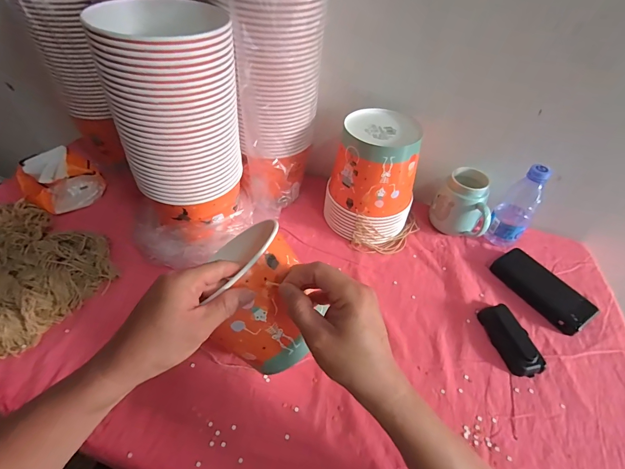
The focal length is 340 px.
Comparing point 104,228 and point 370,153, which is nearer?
point 370,153

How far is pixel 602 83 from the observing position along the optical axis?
50.0 centimetres

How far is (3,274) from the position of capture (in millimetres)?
498

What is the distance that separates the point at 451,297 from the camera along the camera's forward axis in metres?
0.565

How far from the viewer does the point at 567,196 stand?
2.383 feet

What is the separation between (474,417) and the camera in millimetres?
444

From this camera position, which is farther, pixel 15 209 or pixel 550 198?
pixel 550 198

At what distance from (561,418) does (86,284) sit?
28.12 inches

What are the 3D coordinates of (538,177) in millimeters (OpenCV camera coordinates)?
(379, -95, 567)

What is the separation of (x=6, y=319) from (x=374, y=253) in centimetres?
57.8

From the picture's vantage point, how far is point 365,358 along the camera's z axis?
297 millimetres

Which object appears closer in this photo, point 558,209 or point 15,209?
point 15,209

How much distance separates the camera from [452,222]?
0.642 metres

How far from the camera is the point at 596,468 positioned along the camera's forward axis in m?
0.412

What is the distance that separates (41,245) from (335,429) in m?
0.526

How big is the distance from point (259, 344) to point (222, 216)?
245 millimetres

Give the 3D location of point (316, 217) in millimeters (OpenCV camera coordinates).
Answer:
(9, -35, 692)

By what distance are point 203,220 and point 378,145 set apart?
0.306 metres

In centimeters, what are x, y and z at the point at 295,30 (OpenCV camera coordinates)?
(-2.2, -27.0, 44.6)

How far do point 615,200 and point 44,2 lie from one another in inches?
41.37

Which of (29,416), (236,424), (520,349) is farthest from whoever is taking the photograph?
(520,349)

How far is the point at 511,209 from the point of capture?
64.3cm

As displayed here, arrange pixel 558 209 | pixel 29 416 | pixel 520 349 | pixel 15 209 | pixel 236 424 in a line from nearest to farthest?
pixel 29 416
pixel 236 424
pixel 520 349
pixel 15 209
pixel 558 209
